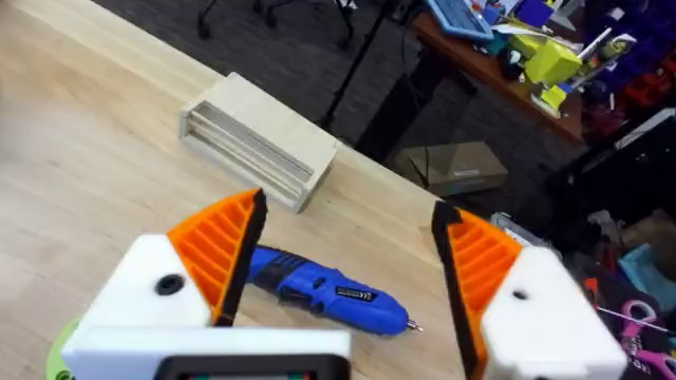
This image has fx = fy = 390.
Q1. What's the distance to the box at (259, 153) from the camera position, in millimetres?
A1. Around 495 millimetres.

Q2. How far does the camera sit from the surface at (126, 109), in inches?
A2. Around 19.4 inches.

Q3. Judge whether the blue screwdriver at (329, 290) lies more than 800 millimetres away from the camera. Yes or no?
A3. No.

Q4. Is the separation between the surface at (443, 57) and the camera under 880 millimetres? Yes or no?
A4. No.

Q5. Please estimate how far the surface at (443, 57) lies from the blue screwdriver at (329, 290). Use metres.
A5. Around 1.152 metres.

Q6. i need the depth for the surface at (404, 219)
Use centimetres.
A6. Around 57.8 centimetres.

